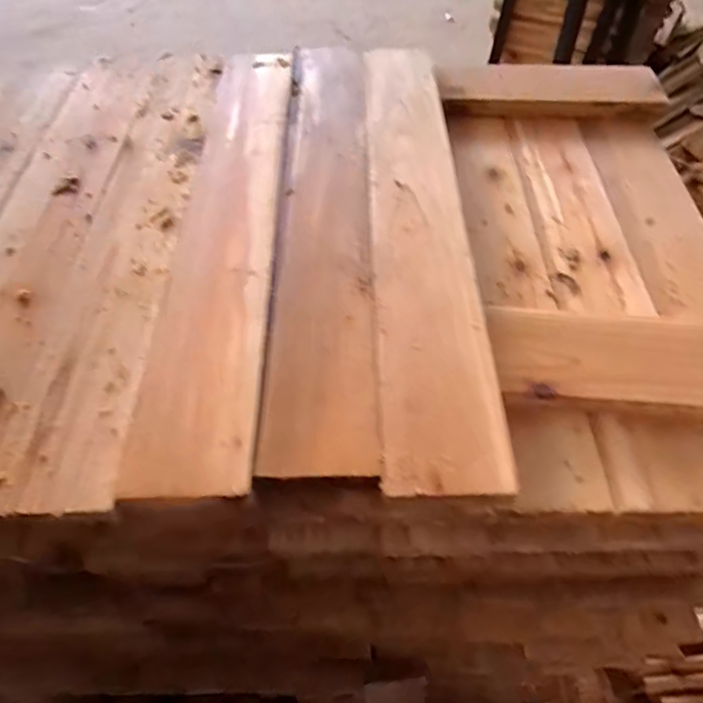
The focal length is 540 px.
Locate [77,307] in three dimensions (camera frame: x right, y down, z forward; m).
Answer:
(-0.186, -0.030, 0.368)

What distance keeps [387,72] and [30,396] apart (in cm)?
42.5

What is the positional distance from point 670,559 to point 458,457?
196mm

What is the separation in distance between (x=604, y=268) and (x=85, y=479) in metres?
0.396

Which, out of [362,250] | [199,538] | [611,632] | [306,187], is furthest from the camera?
[611,632]

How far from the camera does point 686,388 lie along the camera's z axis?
0.344 metres

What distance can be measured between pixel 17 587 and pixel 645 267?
0.558 metres

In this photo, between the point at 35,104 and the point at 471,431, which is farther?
the point at 35,104

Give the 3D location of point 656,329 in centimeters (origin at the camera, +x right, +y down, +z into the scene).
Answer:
(20.7, -1.5, 36.7)

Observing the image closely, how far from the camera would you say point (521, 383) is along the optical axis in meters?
0.350

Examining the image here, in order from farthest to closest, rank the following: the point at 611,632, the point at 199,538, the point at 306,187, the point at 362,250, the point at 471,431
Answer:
the point at 611,632 > the point at 306,187 > the point at 362,250 > the point at 199,538 > the point at 471,431

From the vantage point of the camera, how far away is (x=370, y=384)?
12.79 inches

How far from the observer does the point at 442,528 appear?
331 mm

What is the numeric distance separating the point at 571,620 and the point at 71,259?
51.1 cm

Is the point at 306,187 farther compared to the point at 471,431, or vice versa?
the point at 306,187

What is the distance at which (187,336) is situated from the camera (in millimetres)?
350

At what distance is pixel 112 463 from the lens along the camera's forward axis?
0.976 feet

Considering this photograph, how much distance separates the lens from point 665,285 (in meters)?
0.418

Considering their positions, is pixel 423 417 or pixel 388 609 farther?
pixel 388 609

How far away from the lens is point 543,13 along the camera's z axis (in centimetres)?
201.1

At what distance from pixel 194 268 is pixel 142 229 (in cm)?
6.0

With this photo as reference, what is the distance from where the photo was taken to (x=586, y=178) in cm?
50.0

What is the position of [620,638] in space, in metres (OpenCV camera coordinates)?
(0.243, 0.260, 0.490)
